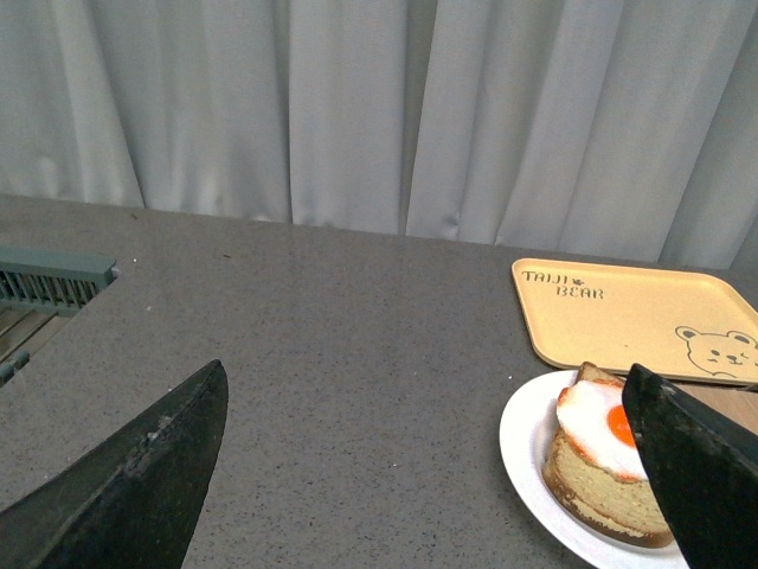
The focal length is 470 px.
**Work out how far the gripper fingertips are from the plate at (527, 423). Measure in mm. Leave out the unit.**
351

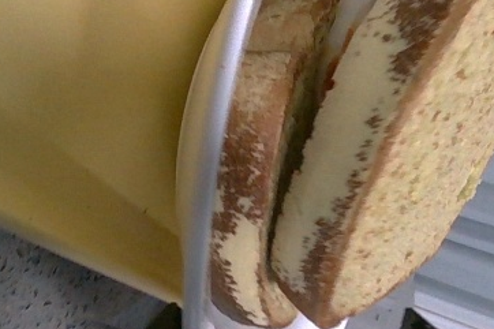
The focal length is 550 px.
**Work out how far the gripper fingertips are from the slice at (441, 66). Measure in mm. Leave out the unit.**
54

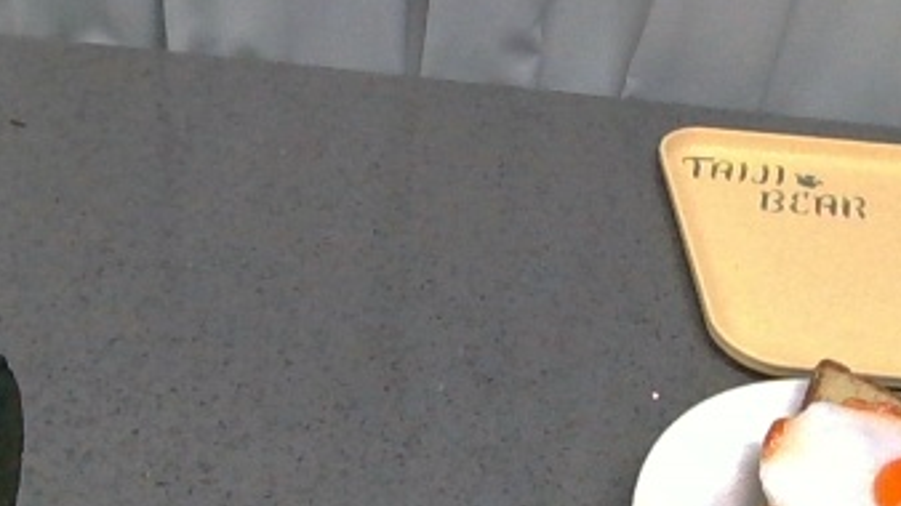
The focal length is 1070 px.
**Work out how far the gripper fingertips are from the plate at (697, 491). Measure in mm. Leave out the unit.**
353

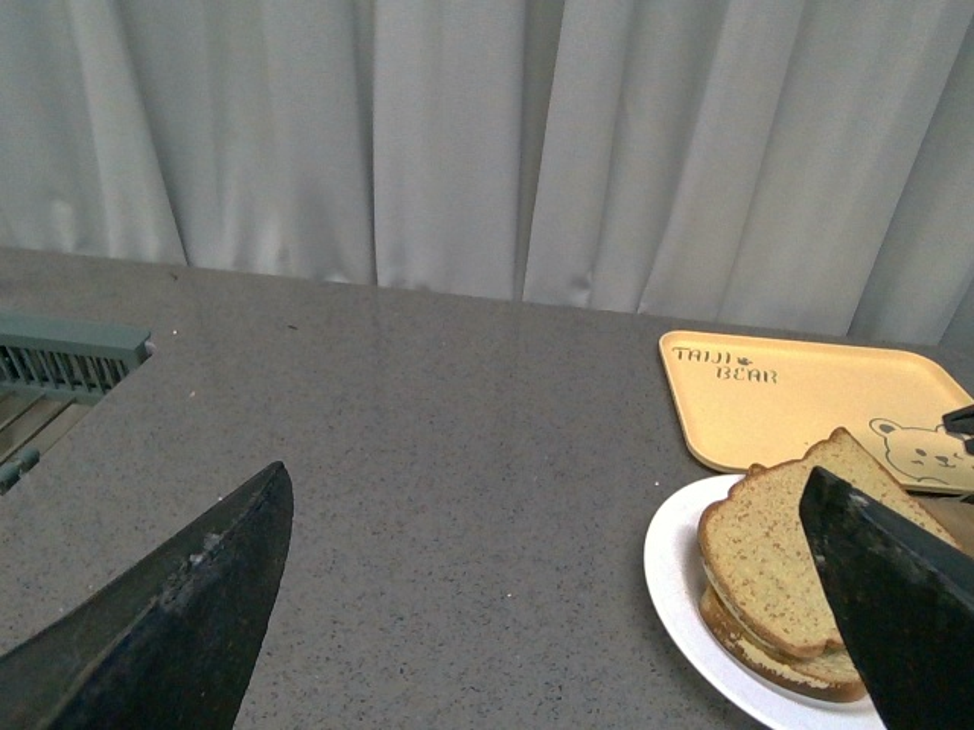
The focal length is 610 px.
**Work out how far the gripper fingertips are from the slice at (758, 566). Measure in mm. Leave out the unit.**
319

